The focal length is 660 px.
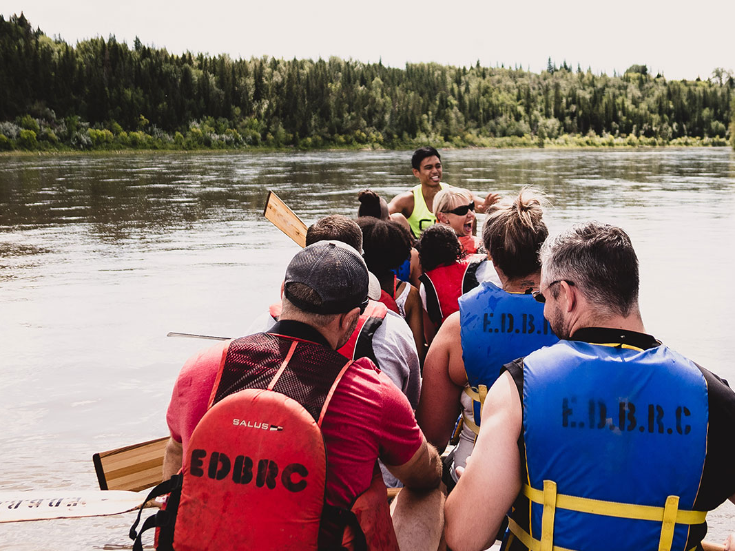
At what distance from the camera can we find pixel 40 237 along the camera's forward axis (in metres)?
15.8

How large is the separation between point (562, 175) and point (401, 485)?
122 ft

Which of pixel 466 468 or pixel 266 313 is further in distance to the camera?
pixel 266 313

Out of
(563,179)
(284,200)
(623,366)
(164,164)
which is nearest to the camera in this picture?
(623,366)

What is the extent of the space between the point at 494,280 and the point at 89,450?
318cm

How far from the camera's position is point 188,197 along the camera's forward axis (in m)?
26.4

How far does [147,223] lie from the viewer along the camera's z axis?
18.8 metres

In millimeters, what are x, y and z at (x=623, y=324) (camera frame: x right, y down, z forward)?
(721, 137, 1852)

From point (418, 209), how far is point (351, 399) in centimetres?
554

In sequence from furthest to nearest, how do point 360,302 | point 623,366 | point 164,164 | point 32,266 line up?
point 164,164 → point 32,266 → point 360,302 → point 623,366

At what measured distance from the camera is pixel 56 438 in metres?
4.99

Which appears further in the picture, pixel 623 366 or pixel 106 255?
pixel 106 255

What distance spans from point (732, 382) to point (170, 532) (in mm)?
5721

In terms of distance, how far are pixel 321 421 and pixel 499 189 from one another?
26571mm

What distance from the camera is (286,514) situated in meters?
1.73

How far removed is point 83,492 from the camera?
2.91 meters

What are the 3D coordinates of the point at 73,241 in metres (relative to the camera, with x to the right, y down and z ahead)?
(-6.81, -0.79, 15.46)

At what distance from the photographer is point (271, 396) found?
1.77 meters

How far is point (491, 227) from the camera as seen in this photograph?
3.07 m

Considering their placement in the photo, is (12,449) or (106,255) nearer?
(12,449)

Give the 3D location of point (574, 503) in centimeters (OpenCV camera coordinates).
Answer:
(56, 62, 179)

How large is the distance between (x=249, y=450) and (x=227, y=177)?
124ft

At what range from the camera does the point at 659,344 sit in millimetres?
1852
